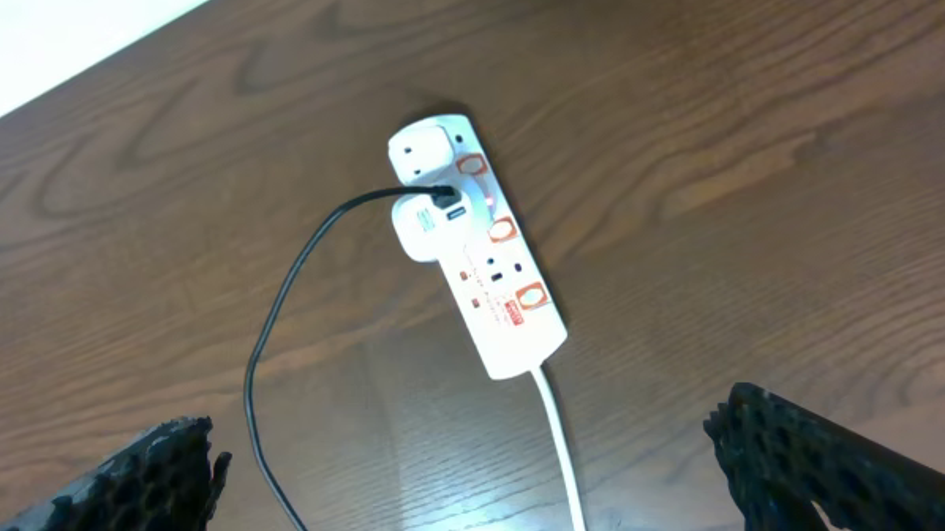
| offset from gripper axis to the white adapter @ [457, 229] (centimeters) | right 0.8 / down 6.2 |
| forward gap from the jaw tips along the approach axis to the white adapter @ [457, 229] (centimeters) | 26.5 |
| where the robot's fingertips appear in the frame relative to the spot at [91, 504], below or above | above |
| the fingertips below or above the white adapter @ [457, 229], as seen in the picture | below |
